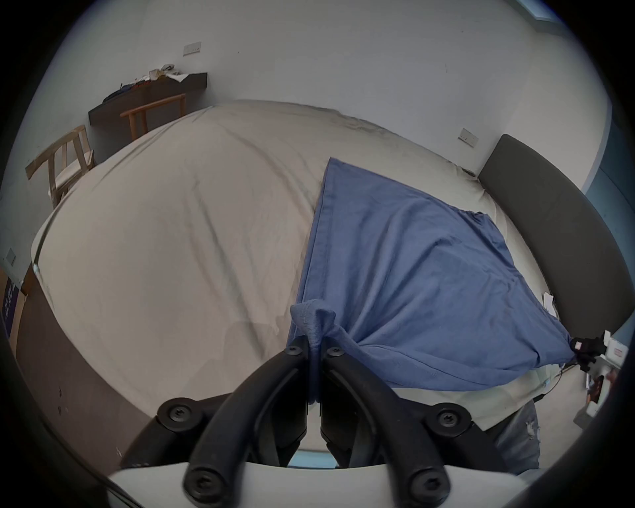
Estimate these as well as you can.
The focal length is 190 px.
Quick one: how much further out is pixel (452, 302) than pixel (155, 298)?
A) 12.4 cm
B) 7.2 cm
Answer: B
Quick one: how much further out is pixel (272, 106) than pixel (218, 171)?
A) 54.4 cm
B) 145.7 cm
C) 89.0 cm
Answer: A
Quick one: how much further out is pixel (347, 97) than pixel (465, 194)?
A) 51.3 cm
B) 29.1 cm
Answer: B
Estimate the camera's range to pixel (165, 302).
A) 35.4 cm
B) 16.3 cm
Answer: B
